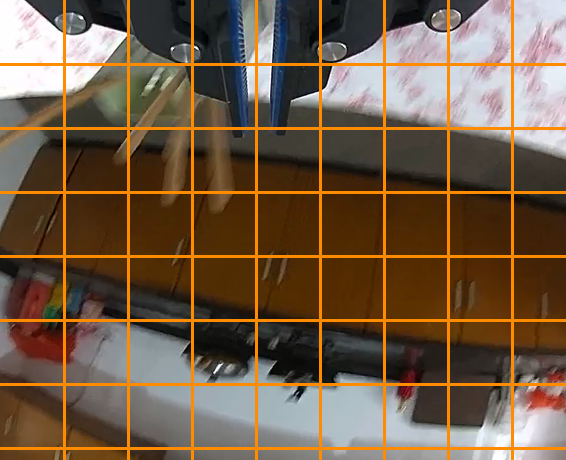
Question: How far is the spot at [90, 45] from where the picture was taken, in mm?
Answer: The depth is 423 millimetres.

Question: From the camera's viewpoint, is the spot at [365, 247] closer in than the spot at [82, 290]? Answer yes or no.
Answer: Yes.

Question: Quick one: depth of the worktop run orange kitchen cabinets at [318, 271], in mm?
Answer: That's 1418 millimetres.

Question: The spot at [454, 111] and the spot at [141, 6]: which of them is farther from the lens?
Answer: The spot at [454, 111] is the more distant one.

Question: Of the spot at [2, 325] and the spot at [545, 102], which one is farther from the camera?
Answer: The spot at [2, 325] is deeper.

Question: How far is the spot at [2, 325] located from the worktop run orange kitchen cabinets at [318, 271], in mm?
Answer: 1862 millimetres or so.

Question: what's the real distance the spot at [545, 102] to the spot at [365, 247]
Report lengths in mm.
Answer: Around 1121 millimetres, point to point.

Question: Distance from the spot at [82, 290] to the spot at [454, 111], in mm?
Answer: That's roughly 1984 millimetres.

